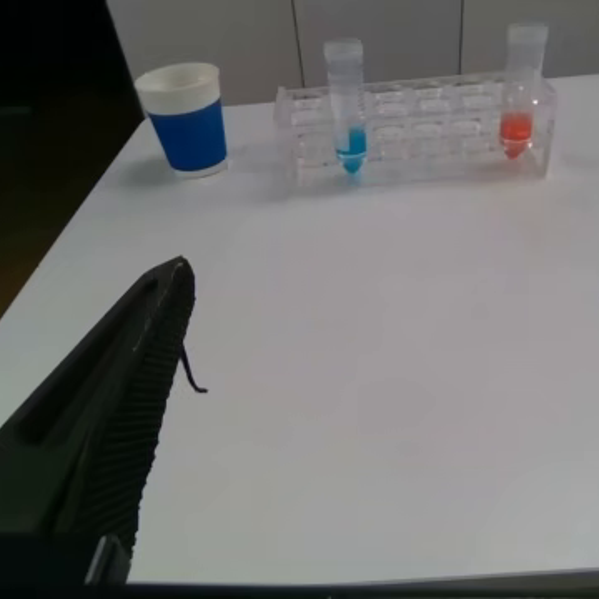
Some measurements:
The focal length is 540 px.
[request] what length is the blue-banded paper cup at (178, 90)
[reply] 0.108 m
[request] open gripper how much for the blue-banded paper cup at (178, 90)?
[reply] 0.063 m
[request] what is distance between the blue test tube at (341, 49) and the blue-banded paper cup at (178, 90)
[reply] 0.152 m
